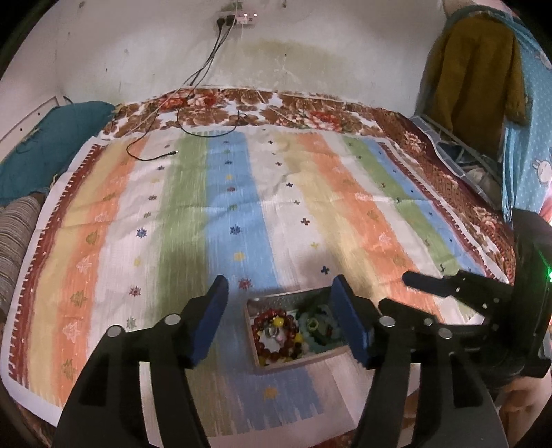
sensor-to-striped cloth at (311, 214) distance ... 456 millimetres
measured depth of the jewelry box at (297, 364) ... 213 millimetres
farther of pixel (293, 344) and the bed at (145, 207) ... The bed at (145, 207)
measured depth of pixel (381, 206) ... 526 millimetres
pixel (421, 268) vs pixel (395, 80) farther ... Pixel (395, 80)
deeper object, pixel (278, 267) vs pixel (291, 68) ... Pixel (291, 68)
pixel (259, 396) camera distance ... 209 millimetres
